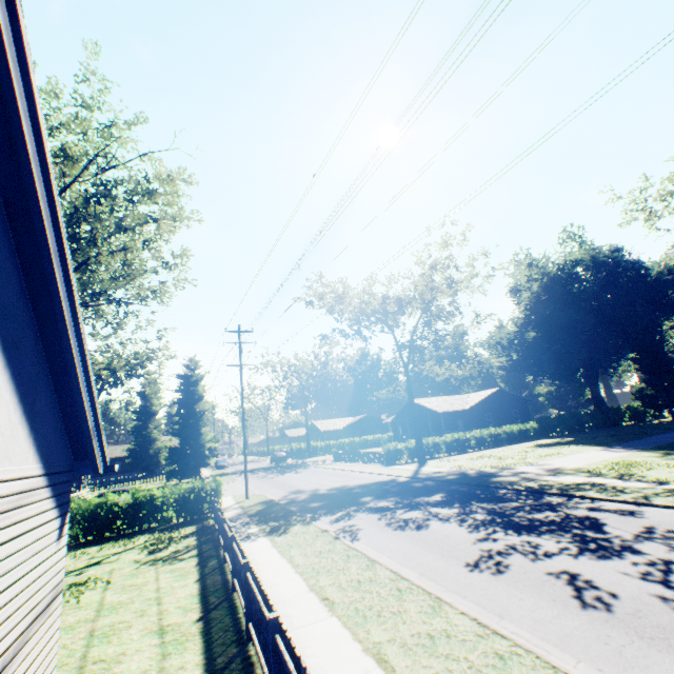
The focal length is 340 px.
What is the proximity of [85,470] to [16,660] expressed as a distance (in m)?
2.62

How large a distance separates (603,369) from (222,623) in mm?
49699

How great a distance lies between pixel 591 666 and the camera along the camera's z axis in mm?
4559

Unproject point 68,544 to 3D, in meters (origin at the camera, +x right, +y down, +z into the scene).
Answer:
(-12.40, 9.62, 15.59)

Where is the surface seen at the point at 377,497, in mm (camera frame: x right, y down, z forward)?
(2098, 8310, 17438)

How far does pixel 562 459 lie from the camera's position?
21.9m

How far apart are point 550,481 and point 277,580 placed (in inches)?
525

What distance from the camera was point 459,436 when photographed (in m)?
35.2

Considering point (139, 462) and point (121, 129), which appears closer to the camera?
point (121, 129)

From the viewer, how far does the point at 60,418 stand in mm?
5422

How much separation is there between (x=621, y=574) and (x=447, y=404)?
38.5 meters

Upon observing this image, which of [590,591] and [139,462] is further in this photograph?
[139,462]

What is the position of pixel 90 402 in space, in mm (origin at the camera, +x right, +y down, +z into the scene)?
(-4042, 1077, 5516)

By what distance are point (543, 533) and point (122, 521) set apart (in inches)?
721

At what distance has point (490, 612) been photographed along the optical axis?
609 cm

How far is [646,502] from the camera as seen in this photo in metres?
10.8

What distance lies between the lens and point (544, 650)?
4969 millimetres

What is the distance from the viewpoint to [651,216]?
26469 millimetres

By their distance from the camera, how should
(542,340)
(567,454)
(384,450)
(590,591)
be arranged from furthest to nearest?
1. (542,340)
2. (384,450)
3. (567,454)
4. (590,591)

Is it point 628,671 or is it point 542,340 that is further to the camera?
point 542,340

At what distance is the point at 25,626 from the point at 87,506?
49.8 feet

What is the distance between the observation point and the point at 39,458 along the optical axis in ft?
15.3

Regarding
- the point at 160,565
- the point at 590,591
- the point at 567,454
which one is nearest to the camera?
the point at 590,591
